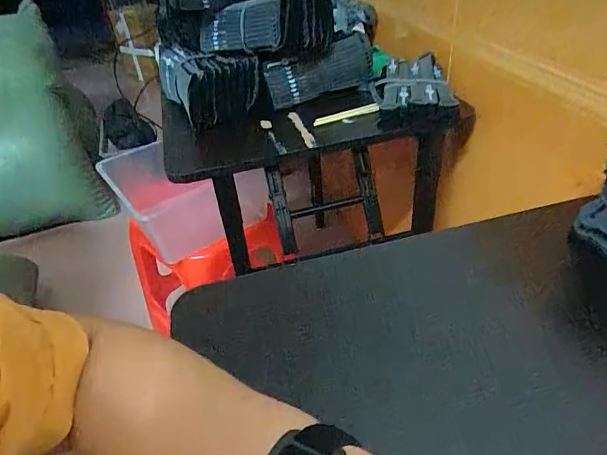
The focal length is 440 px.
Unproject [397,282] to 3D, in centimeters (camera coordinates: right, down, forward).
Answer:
(10.4, 6.2, 48.5)

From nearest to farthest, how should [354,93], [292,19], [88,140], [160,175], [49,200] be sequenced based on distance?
[292,19]
[354,93]
[160,175]
[88,140]
[49,200]

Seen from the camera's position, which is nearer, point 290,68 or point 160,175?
point 290,68

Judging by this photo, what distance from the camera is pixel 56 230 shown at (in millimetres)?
1586

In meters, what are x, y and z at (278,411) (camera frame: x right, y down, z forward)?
(-0.014, 0.106, 0.250)

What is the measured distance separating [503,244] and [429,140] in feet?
0.944

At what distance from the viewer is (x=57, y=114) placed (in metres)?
1.416

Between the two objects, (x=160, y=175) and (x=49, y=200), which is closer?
(x=160, y=175)

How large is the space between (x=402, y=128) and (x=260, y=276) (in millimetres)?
367

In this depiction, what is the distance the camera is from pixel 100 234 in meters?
1.572

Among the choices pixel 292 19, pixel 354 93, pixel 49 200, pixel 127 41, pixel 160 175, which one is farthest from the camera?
pixel 127 41

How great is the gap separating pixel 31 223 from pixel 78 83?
41.07 inches

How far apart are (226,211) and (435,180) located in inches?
15.99

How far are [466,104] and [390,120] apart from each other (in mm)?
121

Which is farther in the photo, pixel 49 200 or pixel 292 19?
pixel 49 200

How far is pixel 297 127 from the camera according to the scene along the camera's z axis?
0.670 metres

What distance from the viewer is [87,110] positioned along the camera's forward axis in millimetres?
1379

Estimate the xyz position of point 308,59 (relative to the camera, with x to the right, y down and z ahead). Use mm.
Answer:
(9, -286, 744)

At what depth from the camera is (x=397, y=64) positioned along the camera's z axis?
737 millimetres

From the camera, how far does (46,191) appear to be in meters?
1.566

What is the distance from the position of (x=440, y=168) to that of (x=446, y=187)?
5.0 centimetres

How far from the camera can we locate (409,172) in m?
0.779

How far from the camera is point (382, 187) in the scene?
803 mm
